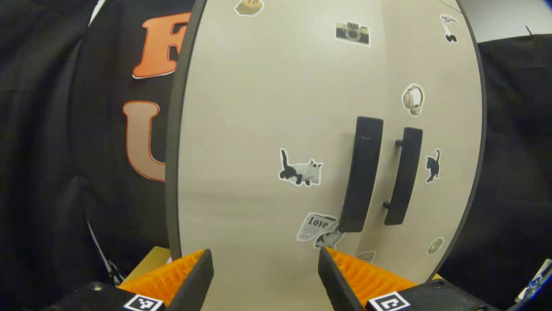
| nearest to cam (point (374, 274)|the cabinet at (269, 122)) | point (374, 274) |
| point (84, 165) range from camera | 0.619 m |
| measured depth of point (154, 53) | 0.641 m |
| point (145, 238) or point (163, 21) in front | point (163, 21) |
